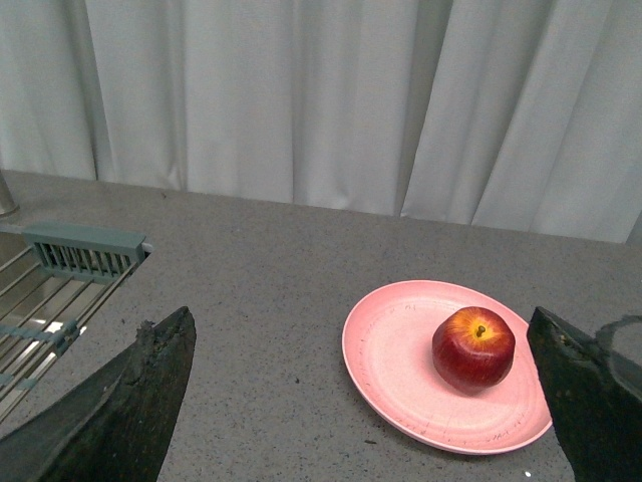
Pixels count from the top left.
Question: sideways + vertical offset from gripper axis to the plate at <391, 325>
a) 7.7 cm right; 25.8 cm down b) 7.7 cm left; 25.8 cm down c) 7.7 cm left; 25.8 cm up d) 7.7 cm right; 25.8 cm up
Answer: a

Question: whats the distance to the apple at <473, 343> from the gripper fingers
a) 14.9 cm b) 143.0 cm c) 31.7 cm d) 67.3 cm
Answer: c

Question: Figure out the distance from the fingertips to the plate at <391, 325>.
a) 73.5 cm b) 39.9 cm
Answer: b

